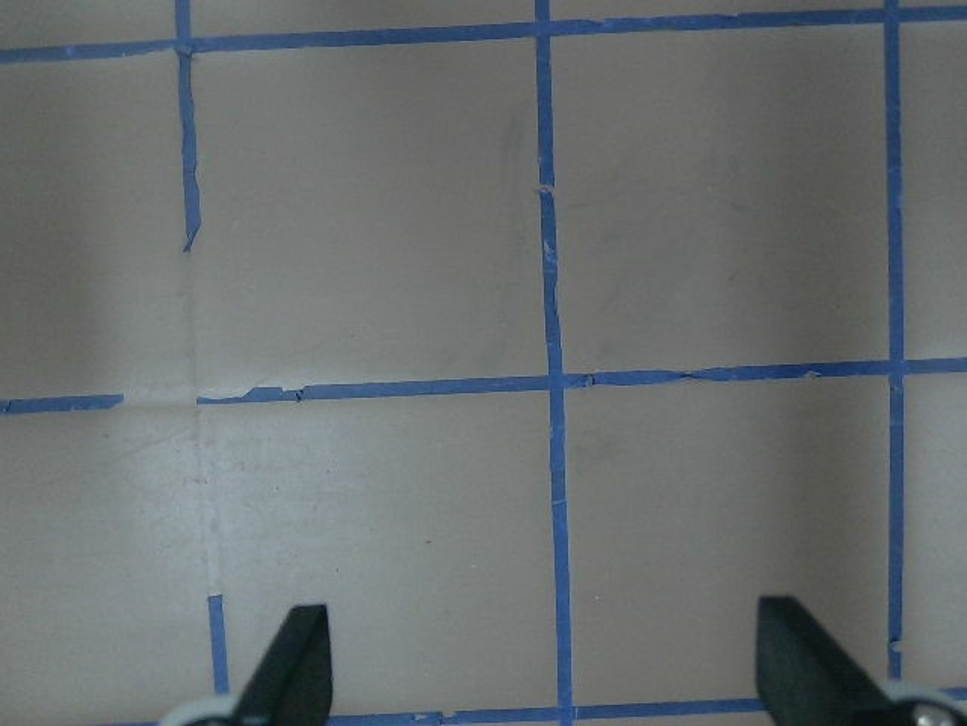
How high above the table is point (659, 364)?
0.0 centimeters
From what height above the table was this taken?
48.4 centimeters
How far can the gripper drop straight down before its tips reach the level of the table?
32.8 centimeters
